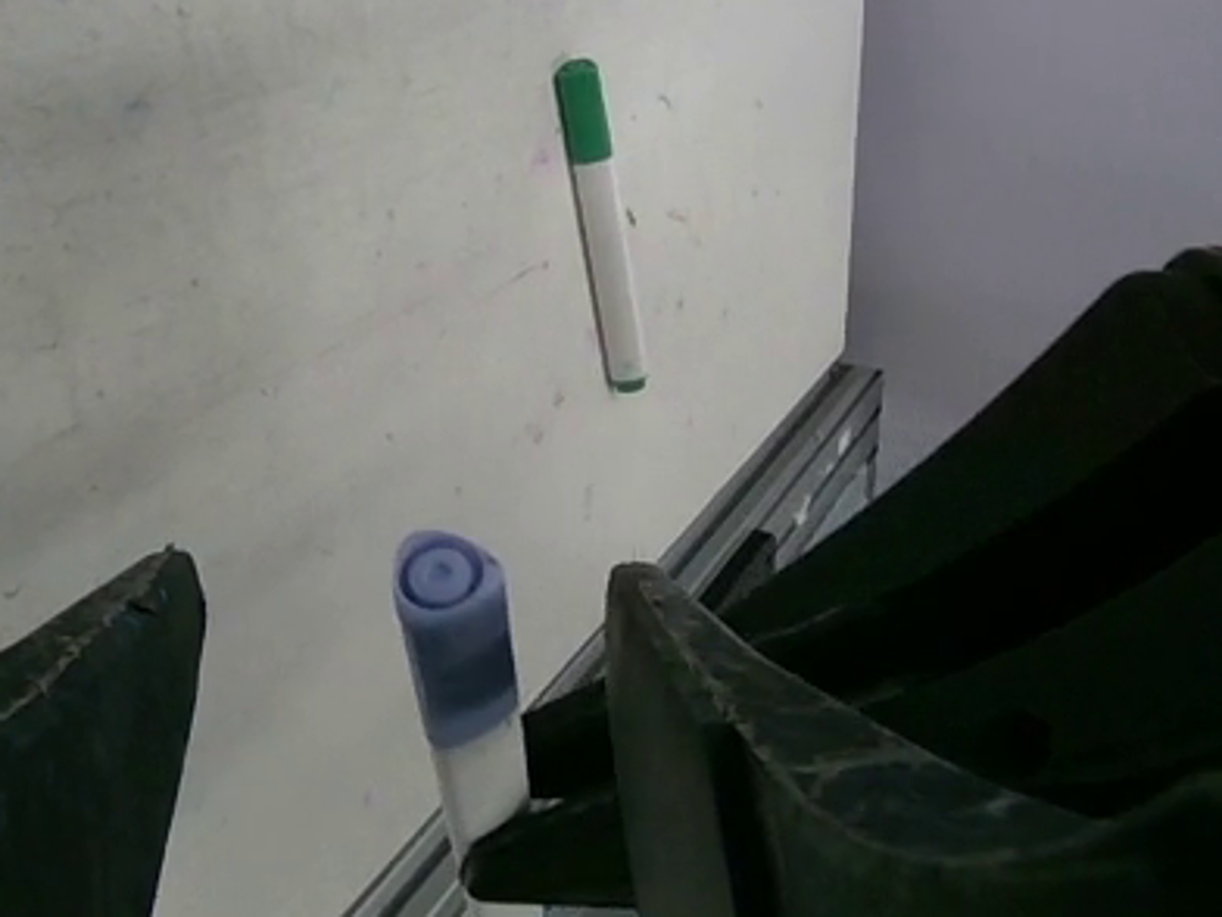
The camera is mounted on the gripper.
1. What's the distance between the green cap at (578, 85) and the blue cap at (447, 578) (cm)?
26.5 cm
2. The blue cap at (447, 578) width (cm)?
1.2 cm
